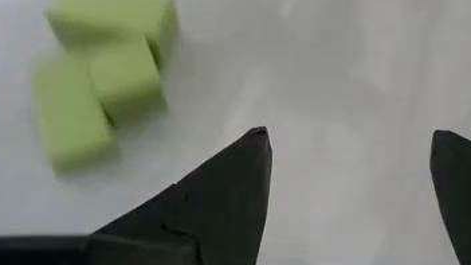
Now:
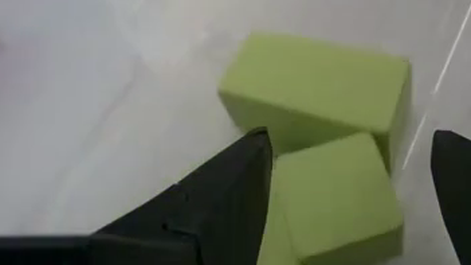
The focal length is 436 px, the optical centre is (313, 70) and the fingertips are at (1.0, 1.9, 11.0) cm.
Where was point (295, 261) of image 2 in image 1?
[98, 101]
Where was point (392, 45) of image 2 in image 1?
out of view
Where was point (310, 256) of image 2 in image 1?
[108, 102]
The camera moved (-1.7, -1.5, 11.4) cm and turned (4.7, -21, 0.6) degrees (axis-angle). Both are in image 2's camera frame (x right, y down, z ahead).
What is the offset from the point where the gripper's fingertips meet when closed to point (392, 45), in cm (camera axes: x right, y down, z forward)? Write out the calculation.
In image 1: out of view, so can't triangulate
Depth ≈ 18.0 cm
Right of the camera = (x − centre x) × depth / focal length = (392 − 313) × 18.0 / 436 = 3.3 cm
Down from the camera = (y − centre y) × depth / focal length = (45 − 70) × 18.0 / 436 = -1.0 cm
Offset = (right, down, depth) − fingertips = (3.3, -1.0, 18.0) − (1.0, 1.9, 11.0) = (2.3, -2.9, 7.0) cm
Between the fingers? no
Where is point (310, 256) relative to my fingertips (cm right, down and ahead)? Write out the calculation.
In image 1: (108, 102)
Lens distortion: small
Corrected for the turn = (108, 102) rotated by (-4.7, 21, -0.6) degrees = (281, 135)
Shift in y = 135 − 256 = -121 px
Pixels from centre = 135 − 70 = 65 px
Depth = (focal length × move down − pixels from centre × move ahead) / shift = (436 × (-1.5) − 65 × 11.4) / (-121) = (-654 − 741) / (-121) = -1395 / (-121) = 11.5 cm
Right of the camera = (x − centre x) × depth / focal length = (310 − 313) × 11.5 / 436 = -0.1 cm
Down from the camera = (y − centre y) × depth / focal length = (256 − 70) × 11.5 / 436 = 4.9 cm
Offset = (right, down, depth) − fingertips = (-0.1, 4.9, 11.5) − (1.0, 1.9, 11.0) = (-1.1, 3.0, 0.5) cm
Between the fingers? no
